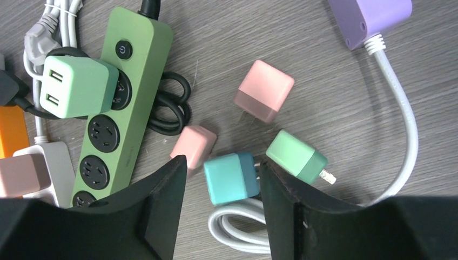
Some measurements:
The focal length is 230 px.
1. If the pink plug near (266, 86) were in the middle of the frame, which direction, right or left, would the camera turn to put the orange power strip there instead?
left
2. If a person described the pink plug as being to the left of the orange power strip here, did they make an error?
yes
